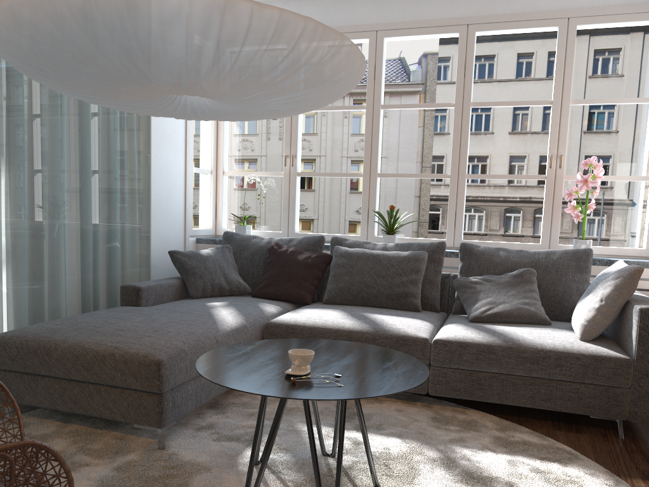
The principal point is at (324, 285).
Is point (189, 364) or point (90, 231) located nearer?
point (189, 364)

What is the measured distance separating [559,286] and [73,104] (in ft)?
10.2

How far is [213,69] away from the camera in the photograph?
1.87 meters

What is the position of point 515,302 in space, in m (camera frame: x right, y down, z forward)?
(1.13, 0.10, 3.30)

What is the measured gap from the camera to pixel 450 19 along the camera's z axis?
13.7 feet

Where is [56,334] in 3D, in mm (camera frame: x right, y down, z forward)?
(-1237, 225, 2590)

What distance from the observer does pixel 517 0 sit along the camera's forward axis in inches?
159

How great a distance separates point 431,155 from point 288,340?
190 feet

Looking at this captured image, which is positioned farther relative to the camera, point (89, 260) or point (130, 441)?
point (89, 260)

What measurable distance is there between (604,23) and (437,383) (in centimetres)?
284

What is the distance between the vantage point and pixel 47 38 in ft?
5.80

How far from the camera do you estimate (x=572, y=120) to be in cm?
5199

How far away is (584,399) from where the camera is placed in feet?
8.94

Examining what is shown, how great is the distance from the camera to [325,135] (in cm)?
6200

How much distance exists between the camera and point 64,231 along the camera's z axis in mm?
3282

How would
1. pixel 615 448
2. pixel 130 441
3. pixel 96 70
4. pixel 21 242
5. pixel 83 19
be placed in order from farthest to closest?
pixel 21 242, pixel 615 448, pixel 130 441, pixel 96 70, pixel 83 19

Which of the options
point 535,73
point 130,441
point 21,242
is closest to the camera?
point 130,441

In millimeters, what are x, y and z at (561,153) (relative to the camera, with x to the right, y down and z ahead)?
(1705, -954, 4036)

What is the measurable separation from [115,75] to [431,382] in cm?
205

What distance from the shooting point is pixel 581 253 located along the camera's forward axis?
3.53m

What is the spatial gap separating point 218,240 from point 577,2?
316 centimetres

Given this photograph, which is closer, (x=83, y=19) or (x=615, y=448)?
(x=83, y=19)

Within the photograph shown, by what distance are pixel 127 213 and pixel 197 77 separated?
211cm
